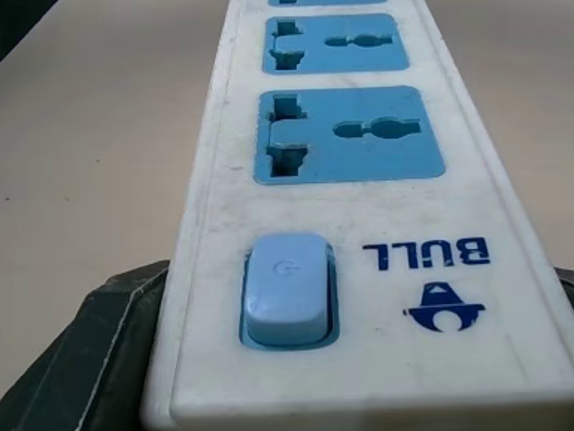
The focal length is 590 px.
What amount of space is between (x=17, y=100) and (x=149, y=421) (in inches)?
6.65

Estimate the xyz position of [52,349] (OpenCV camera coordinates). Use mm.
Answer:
(-26, 15, 65)

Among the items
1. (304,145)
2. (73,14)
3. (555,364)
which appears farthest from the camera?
(73,14)

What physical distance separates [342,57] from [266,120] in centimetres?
3.1

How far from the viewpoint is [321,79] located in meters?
0.12

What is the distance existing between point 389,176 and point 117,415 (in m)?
0.05

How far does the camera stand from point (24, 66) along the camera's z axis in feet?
0.72

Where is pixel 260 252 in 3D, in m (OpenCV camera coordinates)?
(-0.003, 0.005, 0.075)

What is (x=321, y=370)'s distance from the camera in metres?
0.07

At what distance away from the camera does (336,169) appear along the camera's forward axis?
9.5cm

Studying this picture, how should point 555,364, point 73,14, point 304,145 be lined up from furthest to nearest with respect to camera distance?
point 73,14
point 304,145
point 555,364

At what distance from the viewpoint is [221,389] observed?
0.212 ft

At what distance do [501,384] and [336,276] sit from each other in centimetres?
2.3

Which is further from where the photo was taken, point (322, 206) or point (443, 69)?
point (443, 69)

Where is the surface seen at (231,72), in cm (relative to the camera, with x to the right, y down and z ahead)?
(-1.2, -3.0, 12.6)

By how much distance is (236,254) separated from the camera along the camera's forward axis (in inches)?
3.15

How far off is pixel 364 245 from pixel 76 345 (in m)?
0.04

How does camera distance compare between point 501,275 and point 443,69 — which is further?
point 443,69

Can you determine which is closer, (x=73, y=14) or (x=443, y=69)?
(x=443, y=69)

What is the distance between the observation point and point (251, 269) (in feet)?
0.24

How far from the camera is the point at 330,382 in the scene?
65 millimetres

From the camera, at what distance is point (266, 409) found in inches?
2.47

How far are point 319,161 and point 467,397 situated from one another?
4.7 cm
